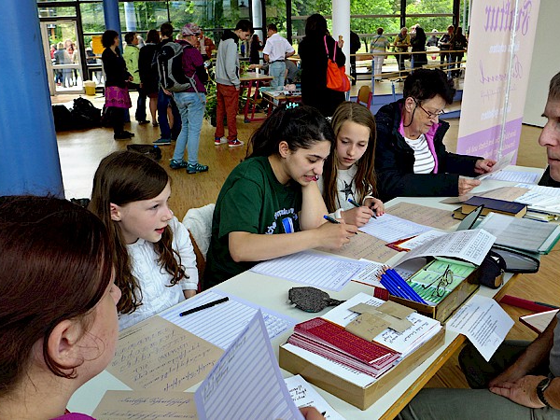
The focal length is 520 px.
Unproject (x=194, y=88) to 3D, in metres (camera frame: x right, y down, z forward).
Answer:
(-0.93, -1.33, 5.79)

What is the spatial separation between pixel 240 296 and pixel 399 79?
10.5m

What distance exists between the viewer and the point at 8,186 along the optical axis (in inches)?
121

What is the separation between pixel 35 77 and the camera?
9.72ft

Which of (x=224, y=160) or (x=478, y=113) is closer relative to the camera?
(x=478, y=113)

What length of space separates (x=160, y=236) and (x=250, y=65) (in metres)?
8.90

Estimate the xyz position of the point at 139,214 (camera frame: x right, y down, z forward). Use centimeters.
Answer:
(-42, 1, 160)

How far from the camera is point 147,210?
161 centimetres

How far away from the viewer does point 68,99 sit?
13.5 metres

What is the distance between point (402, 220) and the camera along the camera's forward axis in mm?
2182

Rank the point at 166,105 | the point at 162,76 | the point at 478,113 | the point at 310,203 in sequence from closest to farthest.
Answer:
1. the point at 310,203
2. the point at 478,113
3. the point at 162,76
4. the point at 166,105

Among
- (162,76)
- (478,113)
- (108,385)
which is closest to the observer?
(108,385)

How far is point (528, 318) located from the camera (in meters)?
2.38

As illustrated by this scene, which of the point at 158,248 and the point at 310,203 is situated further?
the point at 310,203

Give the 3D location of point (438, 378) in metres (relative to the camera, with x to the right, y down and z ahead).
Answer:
(0.70, 0.74, 2.25)

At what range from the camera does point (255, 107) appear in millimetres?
10175

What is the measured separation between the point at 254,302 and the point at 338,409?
0.51 m

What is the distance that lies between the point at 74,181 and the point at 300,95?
3107 millimetres

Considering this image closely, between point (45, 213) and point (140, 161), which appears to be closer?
point (45, 213)

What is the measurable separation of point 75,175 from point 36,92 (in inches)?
129

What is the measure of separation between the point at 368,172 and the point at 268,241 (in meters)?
0.94

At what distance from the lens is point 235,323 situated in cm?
136

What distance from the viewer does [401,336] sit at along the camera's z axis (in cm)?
112
